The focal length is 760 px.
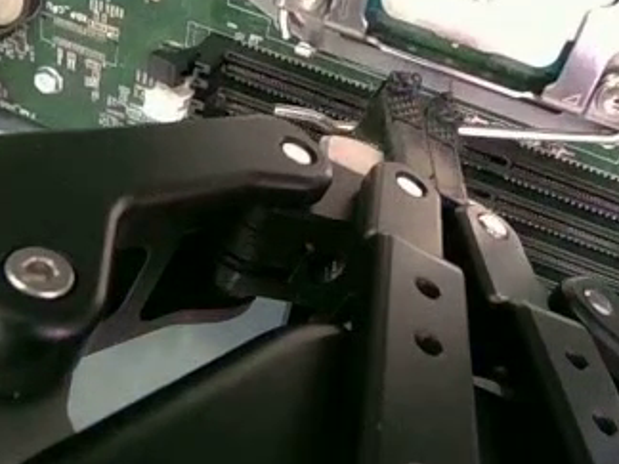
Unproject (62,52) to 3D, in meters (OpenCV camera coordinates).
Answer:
(-0.064, -0.047, 0.197)

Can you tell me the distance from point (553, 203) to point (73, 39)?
127 mm

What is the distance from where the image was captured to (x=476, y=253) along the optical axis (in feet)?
0.373

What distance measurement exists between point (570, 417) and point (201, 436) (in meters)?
0.039

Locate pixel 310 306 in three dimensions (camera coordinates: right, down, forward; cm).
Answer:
(0.0, 1.1, 11.2)

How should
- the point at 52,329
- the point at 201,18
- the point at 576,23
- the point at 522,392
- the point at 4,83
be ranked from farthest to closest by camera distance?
the point at 4,83 > the point at 201,18 > the point at 576,23 > the point at 522,392 > the point at 52,329

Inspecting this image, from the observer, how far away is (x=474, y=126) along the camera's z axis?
17.1cm

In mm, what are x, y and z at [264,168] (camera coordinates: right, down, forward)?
(-6, -9, 104)

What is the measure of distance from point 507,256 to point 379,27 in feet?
0.222

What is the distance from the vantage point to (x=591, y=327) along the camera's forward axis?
110 millimetres

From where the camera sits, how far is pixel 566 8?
0.472ft

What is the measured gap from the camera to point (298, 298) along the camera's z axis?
112mm

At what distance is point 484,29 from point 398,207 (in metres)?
0.060

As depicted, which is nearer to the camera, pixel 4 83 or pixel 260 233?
pixel 260 233

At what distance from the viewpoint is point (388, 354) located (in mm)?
77

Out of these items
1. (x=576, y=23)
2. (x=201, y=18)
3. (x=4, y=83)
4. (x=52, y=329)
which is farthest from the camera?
(x=4, y=83)

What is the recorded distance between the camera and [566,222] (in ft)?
0.587

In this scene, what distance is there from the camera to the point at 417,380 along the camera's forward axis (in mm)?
75

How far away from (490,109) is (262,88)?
5.3cm

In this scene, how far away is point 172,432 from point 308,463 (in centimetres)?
1.3

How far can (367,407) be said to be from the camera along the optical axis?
2.76 inches

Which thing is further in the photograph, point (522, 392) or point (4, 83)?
point (4, 83)

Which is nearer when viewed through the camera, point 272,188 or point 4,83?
point 272,188
